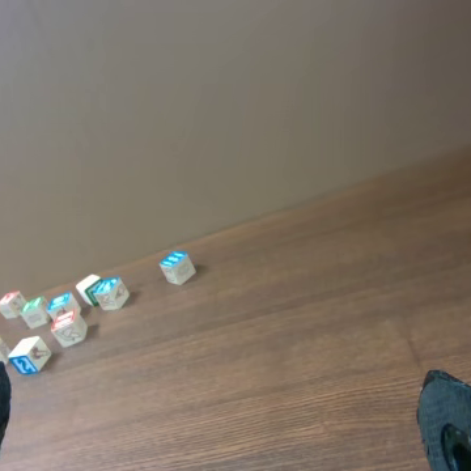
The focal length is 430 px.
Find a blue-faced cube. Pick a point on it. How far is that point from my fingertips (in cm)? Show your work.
Where the fingertips would meet: pixel (213, 390), depth ≈ 9.5 cm
Blue-faced cube: pixel (30, 353), depth ≈ 48.7 cm
Ahead = object depth - fingertip depth = 48.7 - 9.5 = 39.2 cm
Right of the fingertips ≈ -21.1 cm
Down from the fingertips ≈ 10.3 cm
Distance = √(ahead² + right² + down²) = √(39.2² + (-21.1)² + 10.3²) = 45.7 cm
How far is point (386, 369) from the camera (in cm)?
31.0
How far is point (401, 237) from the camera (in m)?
0.45
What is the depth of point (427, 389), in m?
0.09
